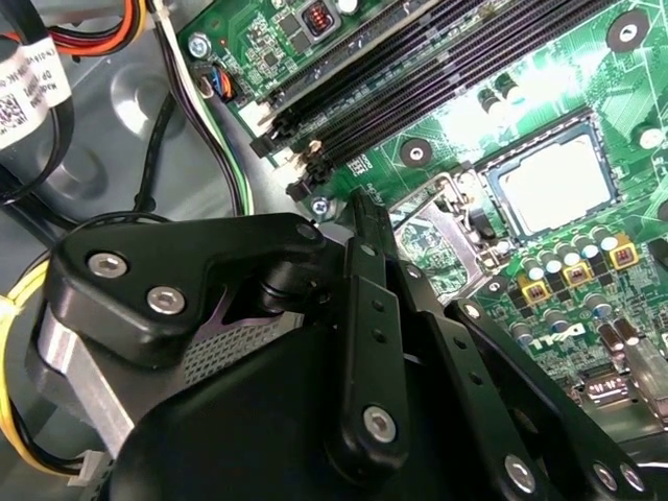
The spot at 165,147 appears at a camera distance of 17.4 cm.
The metal hinged plate @ 432,229 and the spot at 165,147 sit about 11.8 cm from each other.
Between the spot at 268,365 and the cpu @ 548,188, the one that comes first in depth is the spot at 268,365.
The cpu @ 548,188 and the spot at 268,365 are 13.1 cm apart.
The metal hinged plate @ 432,229 lies at roughly 17.5 cm from the camera.
